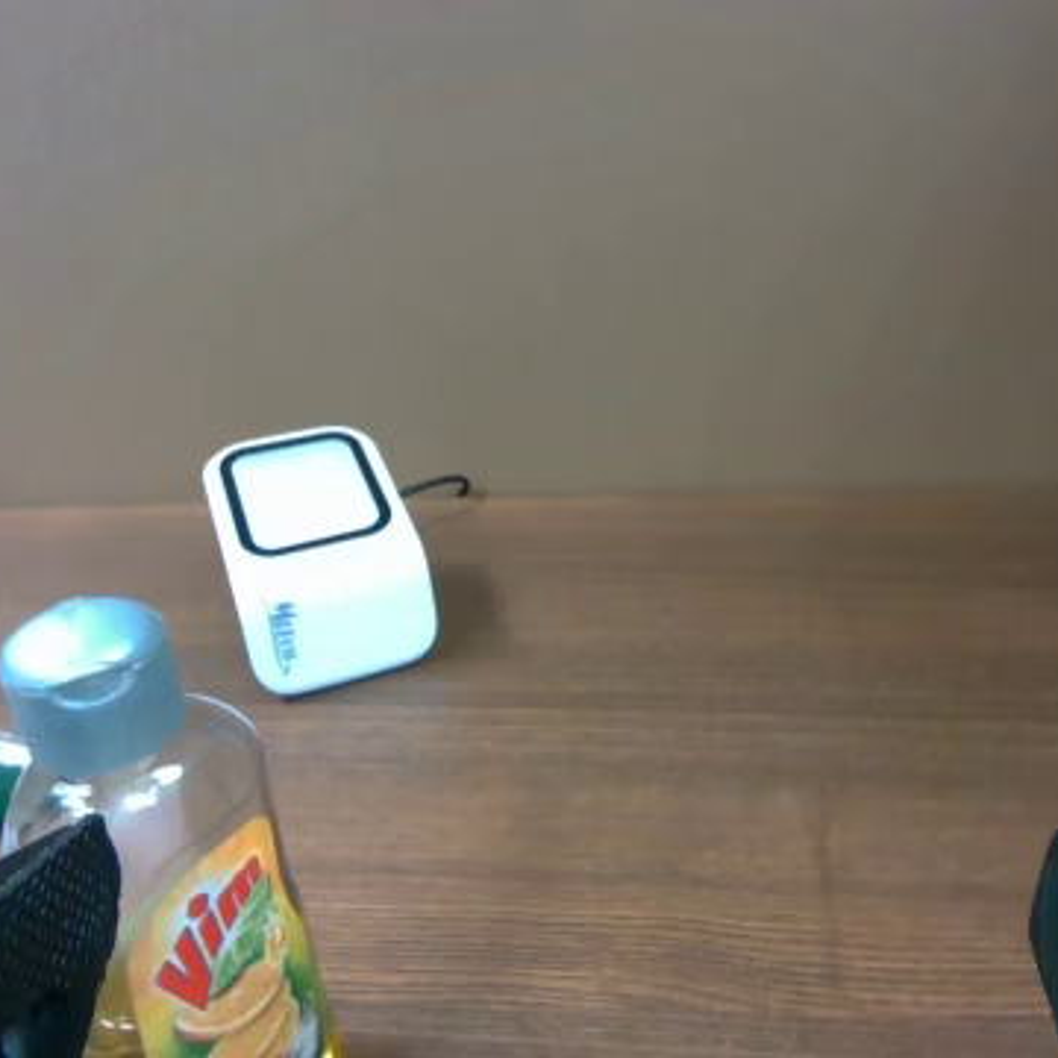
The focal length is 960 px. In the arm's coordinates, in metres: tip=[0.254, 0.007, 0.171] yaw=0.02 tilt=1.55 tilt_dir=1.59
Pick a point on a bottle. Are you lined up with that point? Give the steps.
Bottle: at (145, 750)
Spot straight below the gripper: below the image
Error right in the image ≈ -0.088 m
Error up in the image ≈ 0.081 m
Image right, in the arm's axes = (cos(yaw), sin(yaw)) = (cos(0.02), sin(0.02)) = (1.000, 0.020)
Image up, in the arm's axes = (-sin(yaw), cos(yaw)) = (-0.020, 1.000)
Move = error right * image right + error up * image up = -0.088 * (1.000, 0.020) + 0.081 * (-0.020, 1.000) = (-0.090, 0.079) m
Goal = tip + move = (0.254, 0.007) + (-0.090, 0.079) = (0.164, 0.086) m
Distance to move = sqrt((-0.090)^2 + 0.079^2) = 0.120 m
Lined up (within 0.02 m)? 0.120 >= 0.02, so no
